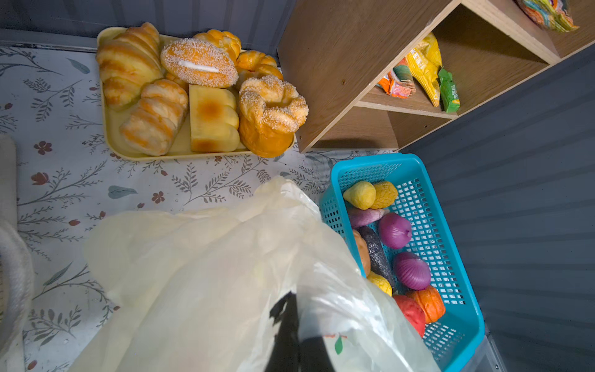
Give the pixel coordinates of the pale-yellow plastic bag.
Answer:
(206,273)

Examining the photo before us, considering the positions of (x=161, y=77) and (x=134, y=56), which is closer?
(x=134, y=56)

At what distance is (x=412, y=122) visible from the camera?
54.4 cm

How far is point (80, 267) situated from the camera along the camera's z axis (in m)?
0.26

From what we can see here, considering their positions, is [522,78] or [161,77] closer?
[161,77]

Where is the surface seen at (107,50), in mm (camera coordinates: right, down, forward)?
(-269, -179, 295)

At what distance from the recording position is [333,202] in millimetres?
366

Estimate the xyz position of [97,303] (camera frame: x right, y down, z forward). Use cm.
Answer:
(-24.3, 13.2, 25.3)

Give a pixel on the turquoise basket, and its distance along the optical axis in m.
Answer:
(418, 199), 0.467 m

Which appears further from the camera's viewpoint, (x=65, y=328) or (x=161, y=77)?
(x=161, y=77)

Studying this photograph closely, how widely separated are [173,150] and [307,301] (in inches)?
13.33

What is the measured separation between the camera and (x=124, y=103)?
30.6 centimetres

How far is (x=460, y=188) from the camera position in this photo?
1.845 ft

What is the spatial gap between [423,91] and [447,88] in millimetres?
57

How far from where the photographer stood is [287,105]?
1.224 feet

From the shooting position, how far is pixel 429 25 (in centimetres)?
20.9

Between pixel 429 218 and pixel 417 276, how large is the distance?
11.9 centimetres

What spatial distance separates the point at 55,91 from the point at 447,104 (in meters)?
0.66

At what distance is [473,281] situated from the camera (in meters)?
0.58
